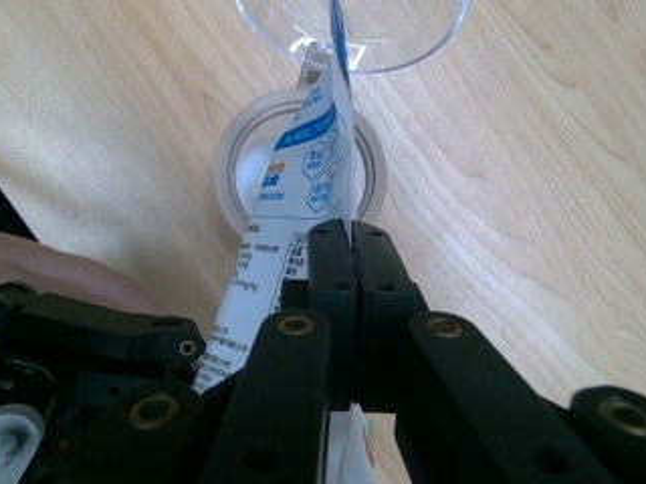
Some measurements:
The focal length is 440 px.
the depth at point (503, 136)?
A) 0.99 metres
B) 0.31 metres
C) 0.55 metres
D) 0.17 metres
Answer: B
Depth estimate for point (550, 124), please.
A) 0.32 metres
B) 0.54 metres
C) 0.92 metres
D) 0.19 metres
Answer: A
How far from the tape roll at (233, 170) is point (550, 124)?
A) 0.07 metres
B) 0.44 metres
C) 0.24 metres
D) 0.13 metres
Answer: C
With point (235, 412) as zero, what's the depth of point (608, 204)?
A) 0.17 metres
B) 0.69 metres
C) 0.27 metres
D) 0.43 metres
Answer: C
How much distance lies between point (61, 406) and point (196, 222), point to point?
A) 0.09 metres
B) 0.17 metres
Answer: B
Compare the depth of point (196, 222) and the tape roll at (233, 170); which is closer to the camera?
A) point (196, 222)
B) the tape roll at (233, 170)
Answer: B
Could you estimate how far point (61, 406) is from the camera?
A) 0.12 metres
B) 0.08 metres
Answer: A
Give the depth of point (537, 27) relative to the camera.
A) 0.32 metres
B) 0.47 metres
Answer: A
